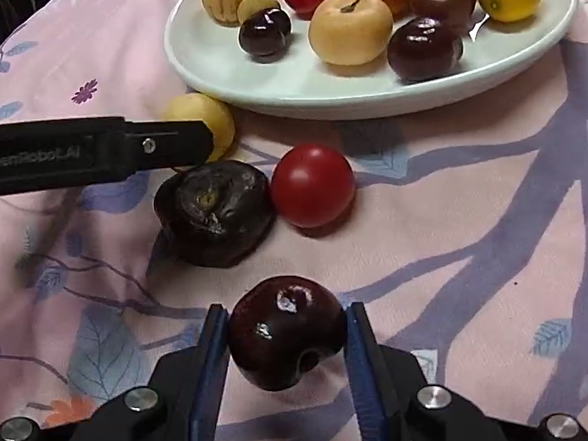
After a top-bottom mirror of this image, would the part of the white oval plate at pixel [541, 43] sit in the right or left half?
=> right
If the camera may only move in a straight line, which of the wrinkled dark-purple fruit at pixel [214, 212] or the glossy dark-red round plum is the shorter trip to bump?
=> the glossy dark-red round plum
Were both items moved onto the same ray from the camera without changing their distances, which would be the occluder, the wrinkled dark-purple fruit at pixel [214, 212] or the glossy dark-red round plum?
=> the glossy dark-red round plum
